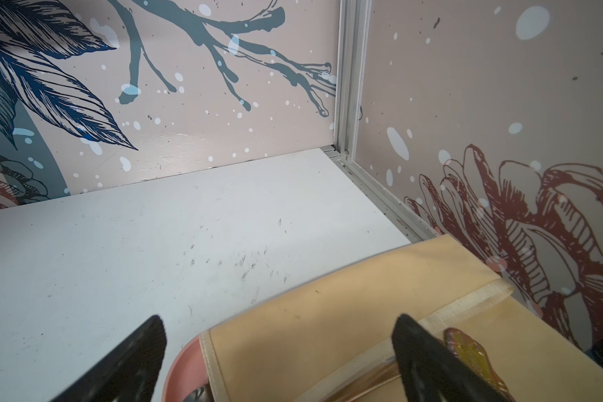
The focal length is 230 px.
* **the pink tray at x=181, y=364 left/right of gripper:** left
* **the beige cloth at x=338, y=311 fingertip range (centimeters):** 12
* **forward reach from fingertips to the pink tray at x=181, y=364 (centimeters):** 4
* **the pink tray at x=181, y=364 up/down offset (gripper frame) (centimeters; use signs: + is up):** -10
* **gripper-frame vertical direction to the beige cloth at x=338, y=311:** down
